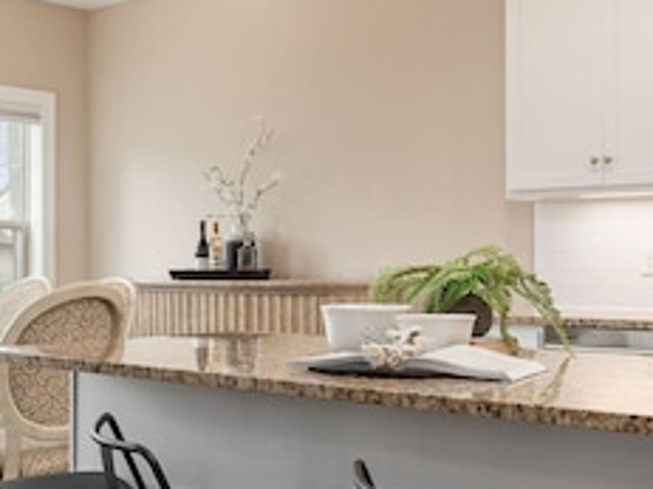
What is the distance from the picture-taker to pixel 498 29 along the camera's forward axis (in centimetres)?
468

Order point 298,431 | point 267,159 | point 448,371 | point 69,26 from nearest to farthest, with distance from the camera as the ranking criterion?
point 448,371, point 298,431, point 267,159, point 69,26

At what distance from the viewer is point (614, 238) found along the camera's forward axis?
432 cm

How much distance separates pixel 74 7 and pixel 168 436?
190 inches

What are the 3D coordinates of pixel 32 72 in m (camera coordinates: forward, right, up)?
(6.53, -1.79, 1.05)

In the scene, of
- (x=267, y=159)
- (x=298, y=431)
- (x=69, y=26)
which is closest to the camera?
(x=298, y=431)

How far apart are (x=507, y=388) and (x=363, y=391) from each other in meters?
0.23

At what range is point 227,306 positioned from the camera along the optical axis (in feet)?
17.5

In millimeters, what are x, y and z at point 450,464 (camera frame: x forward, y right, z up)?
(1908, 229, -405)

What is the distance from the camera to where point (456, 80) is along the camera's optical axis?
4.85 metres

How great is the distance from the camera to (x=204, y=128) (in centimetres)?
605

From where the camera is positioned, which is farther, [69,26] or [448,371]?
[69,26]

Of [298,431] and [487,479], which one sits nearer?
[487,479]

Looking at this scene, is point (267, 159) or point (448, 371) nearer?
point (448, 371)

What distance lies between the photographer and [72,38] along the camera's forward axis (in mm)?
6767

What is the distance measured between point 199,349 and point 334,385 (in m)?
0.81

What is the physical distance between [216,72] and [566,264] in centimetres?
249

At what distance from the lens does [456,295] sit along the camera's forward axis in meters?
2.18

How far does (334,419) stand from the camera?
212 cm

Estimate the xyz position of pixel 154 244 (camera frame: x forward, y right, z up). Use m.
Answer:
(6.36, -1.03, -0.01)

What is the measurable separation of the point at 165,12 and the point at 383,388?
4981 millimetres

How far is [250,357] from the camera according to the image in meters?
2.27

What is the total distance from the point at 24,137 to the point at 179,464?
4.58 m
